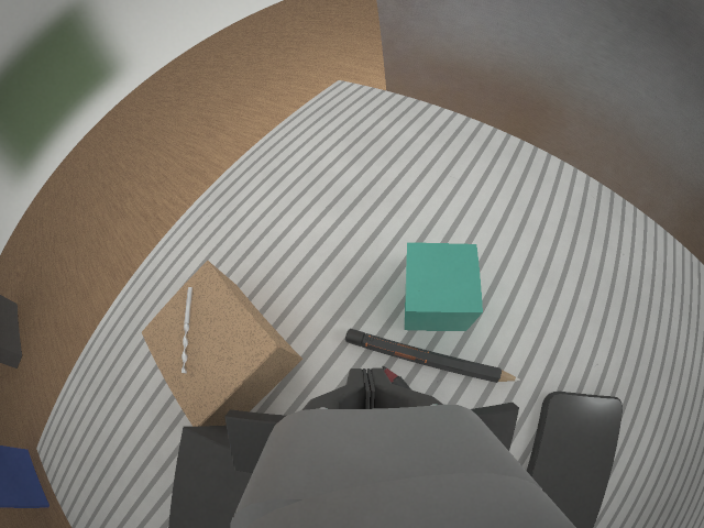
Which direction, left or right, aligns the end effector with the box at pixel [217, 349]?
Left

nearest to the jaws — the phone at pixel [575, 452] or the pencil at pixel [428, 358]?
The pencil

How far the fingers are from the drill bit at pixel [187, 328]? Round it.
About 5 inches

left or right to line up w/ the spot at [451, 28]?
Right

